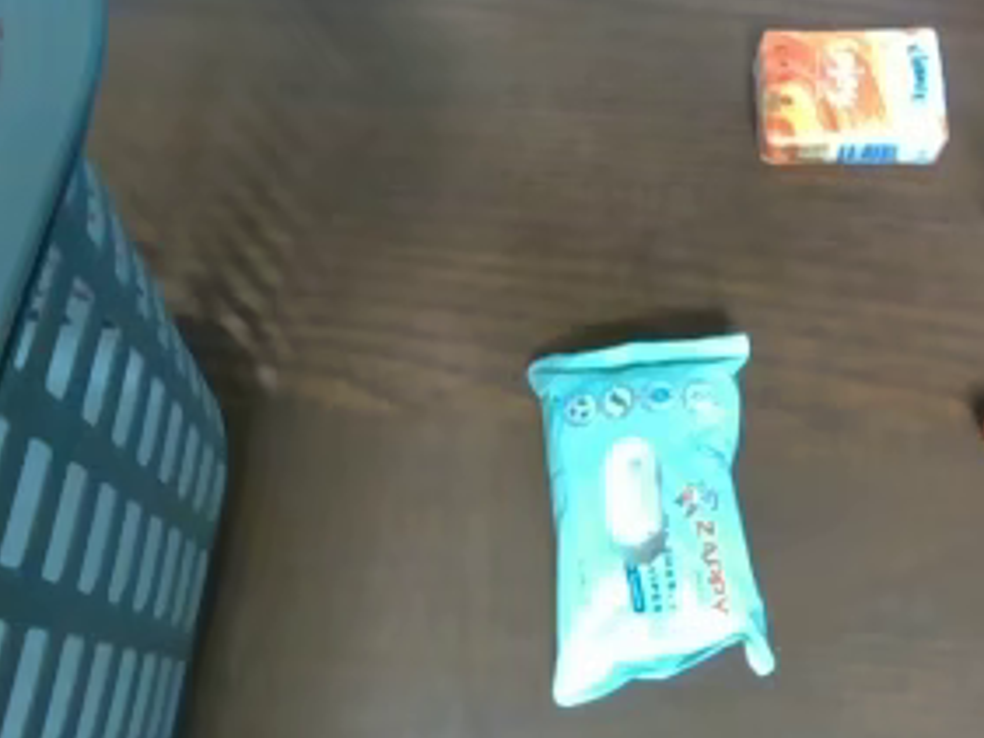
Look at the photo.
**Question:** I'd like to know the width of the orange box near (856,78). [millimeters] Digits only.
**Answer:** 76

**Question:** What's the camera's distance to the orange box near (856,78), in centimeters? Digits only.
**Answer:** 47.6

